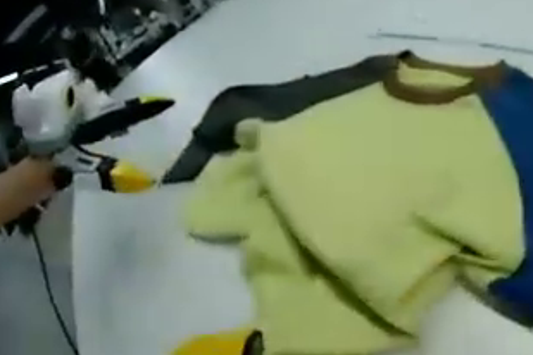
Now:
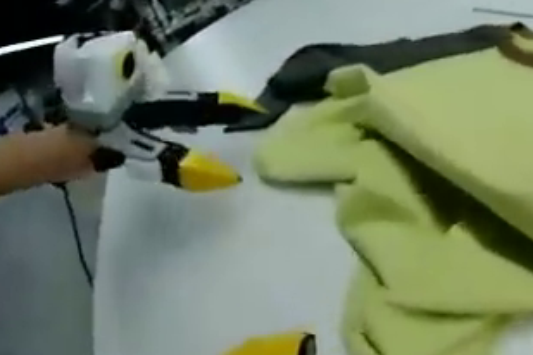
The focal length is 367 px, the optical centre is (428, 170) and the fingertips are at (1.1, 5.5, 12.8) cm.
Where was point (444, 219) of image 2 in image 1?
[311, 270]
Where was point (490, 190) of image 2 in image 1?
[324, 254]
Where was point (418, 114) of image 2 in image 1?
[293, 171]
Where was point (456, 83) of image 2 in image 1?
[337, 127]
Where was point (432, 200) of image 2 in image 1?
[302, 253]
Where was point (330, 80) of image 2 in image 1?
[237, 132]
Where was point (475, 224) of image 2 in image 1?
[333, 276]
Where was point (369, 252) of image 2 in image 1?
[261, 301]
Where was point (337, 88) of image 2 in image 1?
[243, 140]
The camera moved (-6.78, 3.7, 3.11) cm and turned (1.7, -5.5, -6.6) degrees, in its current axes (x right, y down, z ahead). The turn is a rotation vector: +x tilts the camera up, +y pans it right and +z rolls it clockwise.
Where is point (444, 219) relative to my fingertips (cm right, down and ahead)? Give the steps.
Same point in image 1: (311, 270)
Lens distortion: too large to triangulate
Estimated depth ≈ 19.1 cm
Right of the camera = (x − centre x) × depth ÷ focal length = (444 − 428) × 19.1 ÷ 367 = 0.8 cm
Down from the camera = (y − centre y) × depth ÷ focal length = (219 − 170) × 19.1 ÷ 367 = 2.6 cm
From the fingertips = (right, down, depth) − fingertips = (0.8, 2.6, 19.1) − (1.1, 5.5, 12.8) = (-0.3, -2.9, 6.3) cm
Between the fingers? no
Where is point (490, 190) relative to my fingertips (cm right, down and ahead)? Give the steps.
Same point in image 1: (324, 254)
Lens distortion: small
Corrected for the turn = (324, 254) rotated by (-1.7, 5.5, 6.6) degrees = (351, 253)
Disparity in x = 351 − 490 = -139 px
Pixels from centre = 351 − 428 = -77 px
Depth = (focal length × move right − pixels from centre × move ahead) ÷ disparity = (367 × (-6.78) − (-77) × 3.11) ÷ (-139) = (-2488.26 − (-239.47)) ÷ (-139) = -2248.79 ÷ (-139) = 16.2 cm
Right of the camera = (x − centre x) × depth ÷ focal length = (490 − 428) × 16.2 ÷ 367 = 2.7 cm
Down from the camera = (y − centre y) × depth ÷ focal length = (190 − 170) × 16.2 ÷ 367 = 0.9 cm
From the fingertips = (right, down, depth) − fingertips = (2.7, 0.9, 16.2) − (1.1, 5.5, 12.8) = (1.6, -4.6, 3.4) cm
Between the fingers? no
